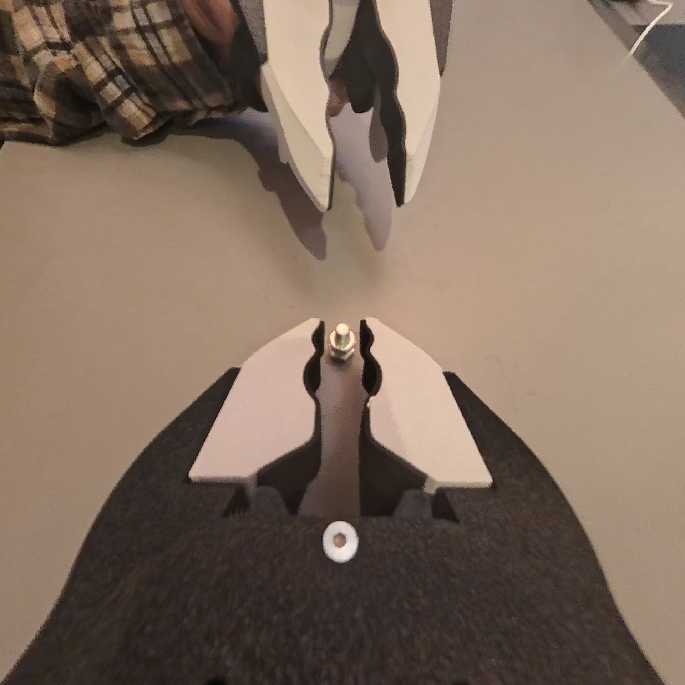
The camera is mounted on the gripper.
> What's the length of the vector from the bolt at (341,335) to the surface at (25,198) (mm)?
260
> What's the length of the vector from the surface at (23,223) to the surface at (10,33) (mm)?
114
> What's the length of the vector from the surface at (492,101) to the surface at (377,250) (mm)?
204
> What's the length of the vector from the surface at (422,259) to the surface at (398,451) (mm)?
158
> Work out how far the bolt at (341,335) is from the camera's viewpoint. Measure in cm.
14.4
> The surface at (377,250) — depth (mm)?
199
